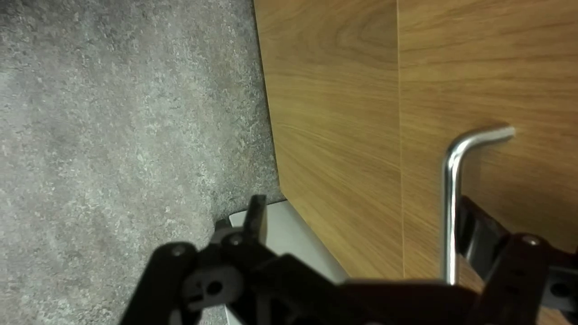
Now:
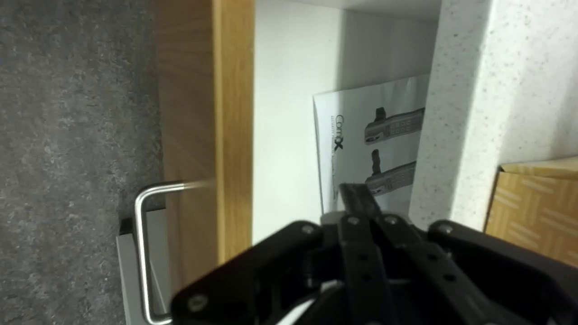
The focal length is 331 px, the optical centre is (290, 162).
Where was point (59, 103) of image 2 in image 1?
[144, 109]
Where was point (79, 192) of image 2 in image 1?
[173, 197]
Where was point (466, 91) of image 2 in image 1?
out of view
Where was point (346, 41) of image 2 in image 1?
out of view
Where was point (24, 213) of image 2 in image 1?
[127, 221]
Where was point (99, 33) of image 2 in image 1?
[172, 31]
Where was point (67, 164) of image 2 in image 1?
[159, 170]
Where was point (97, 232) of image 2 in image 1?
[194, 236]
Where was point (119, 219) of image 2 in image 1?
[213, 221]
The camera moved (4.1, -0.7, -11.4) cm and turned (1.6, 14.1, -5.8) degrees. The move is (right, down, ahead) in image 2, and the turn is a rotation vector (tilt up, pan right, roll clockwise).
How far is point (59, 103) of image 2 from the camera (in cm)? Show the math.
In image 1: (144, 109)
Lens distortion: small
Without the rotation = (144, 109) rotated by (-1.6, -14.1, 5.8) degrees = (41, 90)
Shift in x = 41 - 59 = -18 px
Pixels from centre = 41 - 290 = -249 px
Depth = (focal length * move right - pixels from centre * move ahead) / shift = (331 * 4.1 - (-249) * (-11.4)) / (-18) = (1357.1 - 2838.6) / (-18) = -1481.5 / (-18) = 82.3 cm
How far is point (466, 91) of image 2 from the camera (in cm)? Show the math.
In image 1: out of view, so can't triangulate
Depth ~ 17.8 cm
